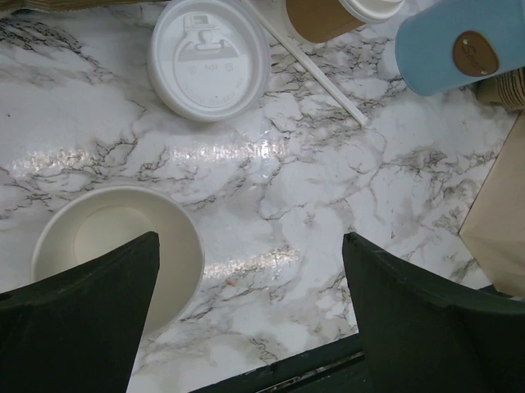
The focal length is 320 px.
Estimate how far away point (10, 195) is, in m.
0.224
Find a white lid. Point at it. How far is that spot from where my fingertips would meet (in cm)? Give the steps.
Where the fingertips would meet: at (250, 240), depth ≈ 14.9 cm
White lid: at (208, 59), depth ≈ 25.0 cm
Ahead = object depth − fingertip depth = 25.0 − 14.9 = 10.1 cm
Right of the fingertips ≈ -3.7 cm
Down from the fingertips ≈ -12.9 cm
Straight-line distance = √(ahead² + right² + down²) = √(10.1² + (-3.7)² + (-12.9)²) = 16.8 cm
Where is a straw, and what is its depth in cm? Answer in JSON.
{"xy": [292, 48], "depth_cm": 32.9}
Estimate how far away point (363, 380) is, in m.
0.385
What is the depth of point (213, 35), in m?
0.249
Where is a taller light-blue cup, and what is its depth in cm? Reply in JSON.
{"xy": [460, 42], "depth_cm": 33.6}
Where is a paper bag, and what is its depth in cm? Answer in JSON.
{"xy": [493, 231], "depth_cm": 43.2}
